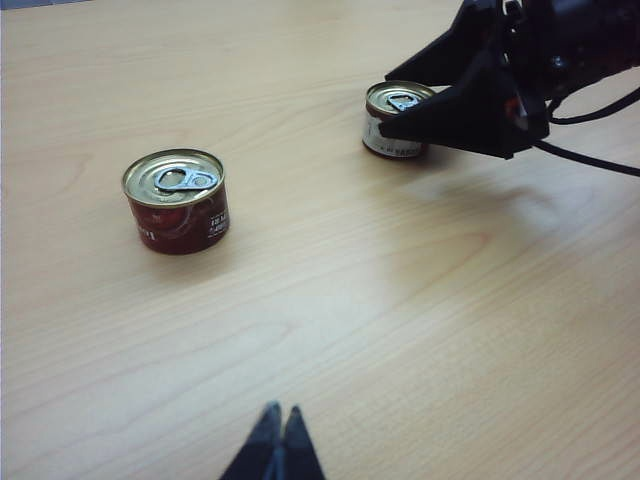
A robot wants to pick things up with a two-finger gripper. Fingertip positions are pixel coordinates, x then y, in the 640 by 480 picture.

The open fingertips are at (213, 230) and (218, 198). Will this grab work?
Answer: No

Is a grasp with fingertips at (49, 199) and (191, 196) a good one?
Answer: No

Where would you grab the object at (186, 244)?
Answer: [[115, 228], [247, 202]]

